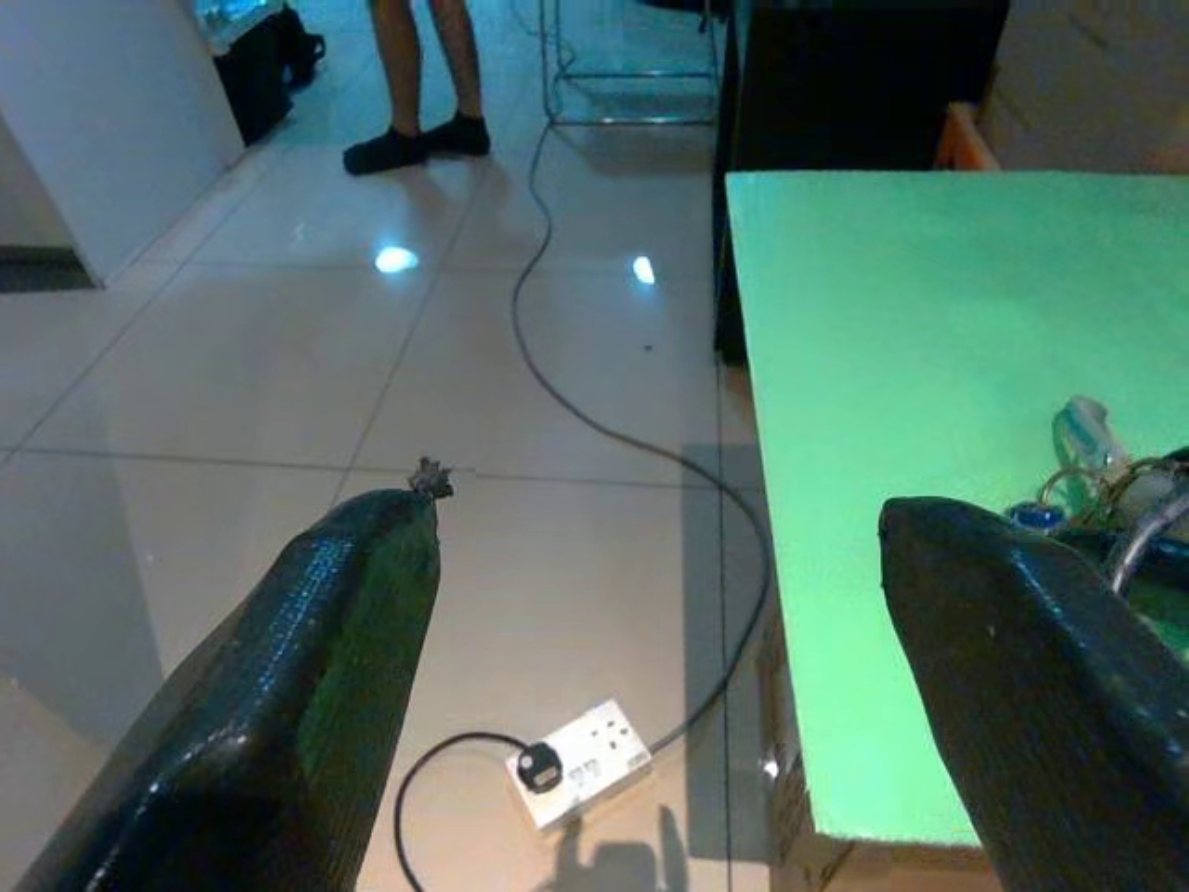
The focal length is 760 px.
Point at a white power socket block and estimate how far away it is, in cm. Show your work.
Pixel: (601, 747)
Endpoints: (557, 731), (598, 798)
Size in the image = √((598 - 557)² + (798 - 731)²) = 79 px
True size ≈ 7.7 cm
Depth = focal length × true size / size in the image = 760 × 7.7 / 79 = 74.1 cm
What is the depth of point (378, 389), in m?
1.157
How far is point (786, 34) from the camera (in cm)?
83.8
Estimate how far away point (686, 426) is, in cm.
108.9
